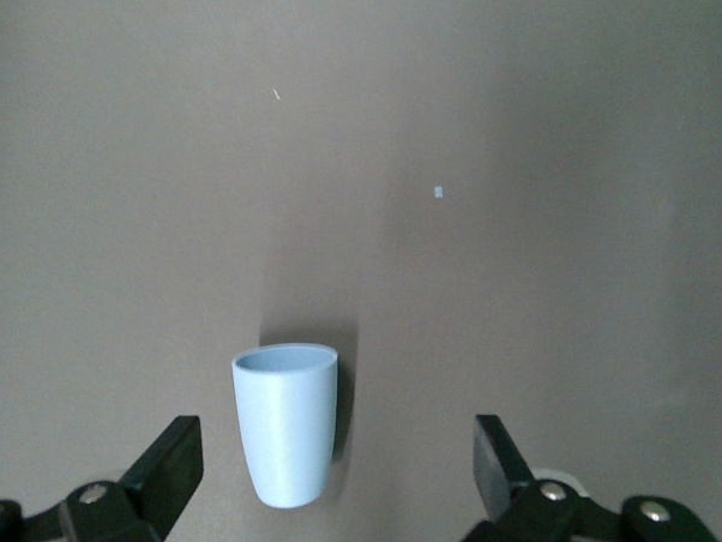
Input: Are the camera and point (653,222) separated by more than 20 centimeters?
Output: yes
Input: Under 95 centimeters from the camera, point (64,34)?
Output: yes
Input: Do you think point (110,372) or point (156,458) is closer to the camera?
Output: point (156,458)
Input: How much distance separates the camera from point (617,71)? Roughly is fine.
Output: 39 centimeters
Input: Check: point (17,250) nearer than 51 centimeters to camera?
Output: yes
Input: What depth would a depth sensor at the camera report for point (485,250)? Roughly is fine.
Output: 39 centimeters
Input: What's the length of the vector from point (617,71) to point (156,458)? Roughly is fine.
Output: 44 centimeters
Input: For the log: distance between point (64,34) and point (653,222)? Roughly is fine.
Output: 52 centimeters
